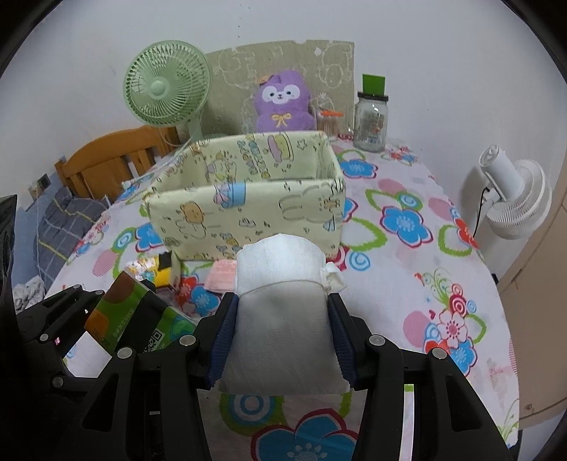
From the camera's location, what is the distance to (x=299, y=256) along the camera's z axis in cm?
11.6

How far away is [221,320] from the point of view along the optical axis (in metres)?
0.090

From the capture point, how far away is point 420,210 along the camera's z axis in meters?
0.289

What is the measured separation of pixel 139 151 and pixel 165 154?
0.451 feet

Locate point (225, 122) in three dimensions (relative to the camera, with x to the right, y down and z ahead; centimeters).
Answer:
(-17.3, -37.0, 58.1)

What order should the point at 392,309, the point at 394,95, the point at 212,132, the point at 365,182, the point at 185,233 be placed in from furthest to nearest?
1. the point at 212,132
2. the point at 394,95
3. the point at 365,182
4. the point at 185,233
5. the point at 392,309

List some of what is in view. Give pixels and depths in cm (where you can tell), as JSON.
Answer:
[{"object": "white fan", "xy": [514, 199]}, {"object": "flowered tablecloth", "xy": [408, 255], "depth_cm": 22.9}, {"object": "purple plush toy", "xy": [284, 103], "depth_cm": 43.0}, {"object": "green desk fan", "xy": [167, 89], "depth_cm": 32.0}, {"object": "green lid", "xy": [373, 85], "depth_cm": 34.6}]

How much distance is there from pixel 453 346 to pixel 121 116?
1044mm

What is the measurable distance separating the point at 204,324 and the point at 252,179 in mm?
269

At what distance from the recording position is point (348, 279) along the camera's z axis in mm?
217

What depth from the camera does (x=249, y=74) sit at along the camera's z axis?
467mm

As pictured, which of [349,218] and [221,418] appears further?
[349,218]

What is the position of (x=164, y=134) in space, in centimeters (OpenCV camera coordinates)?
(-38.1, -35.2, 57.0)

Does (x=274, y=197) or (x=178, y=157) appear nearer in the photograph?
(x=274, y=197)

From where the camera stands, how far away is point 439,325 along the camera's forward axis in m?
0.163

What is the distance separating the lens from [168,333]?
0.106 meters

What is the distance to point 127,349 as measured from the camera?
0.063 m

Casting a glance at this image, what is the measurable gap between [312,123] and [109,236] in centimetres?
50.1
